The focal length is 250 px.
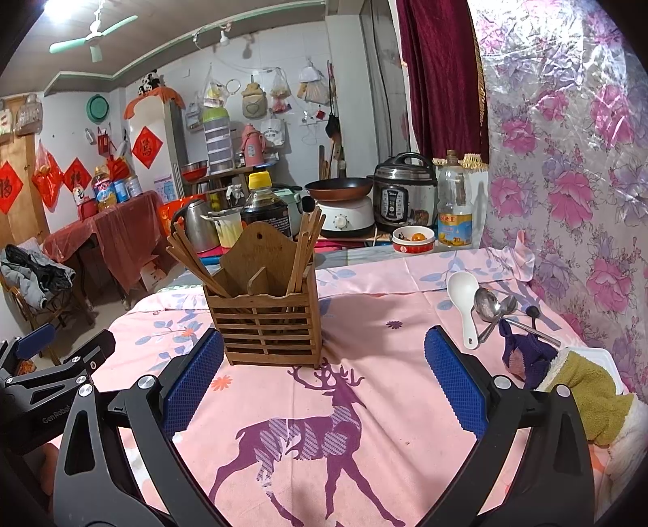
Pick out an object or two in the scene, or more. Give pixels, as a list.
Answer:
- mustard towel [587,389]

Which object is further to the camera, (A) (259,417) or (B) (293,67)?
(B) (293,67)

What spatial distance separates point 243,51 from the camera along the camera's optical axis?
1.733m

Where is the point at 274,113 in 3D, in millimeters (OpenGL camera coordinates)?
(-475, 1380, -2038)

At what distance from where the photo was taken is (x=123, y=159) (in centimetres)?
196.9

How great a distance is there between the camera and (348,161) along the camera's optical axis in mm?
2101

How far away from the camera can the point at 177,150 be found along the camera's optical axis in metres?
1.992

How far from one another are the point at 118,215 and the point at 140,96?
1384 millimetres

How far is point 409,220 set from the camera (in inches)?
32.93

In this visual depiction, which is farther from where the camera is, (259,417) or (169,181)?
(169,181)

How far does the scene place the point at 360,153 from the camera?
2061 millimetres

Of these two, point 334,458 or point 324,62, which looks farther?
point 324,62

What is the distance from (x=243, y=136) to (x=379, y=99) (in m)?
1.226

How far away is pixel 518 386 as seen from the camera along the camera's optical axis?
0.684 feet

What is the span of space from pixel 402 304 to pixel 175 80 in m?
2.978

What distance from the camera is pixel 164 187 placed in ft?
6.520

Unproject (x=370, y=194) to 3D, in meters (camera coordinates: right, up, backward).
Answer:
(0.173, 0.244, -0.903)

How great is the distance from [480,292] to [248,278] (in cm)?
38.4
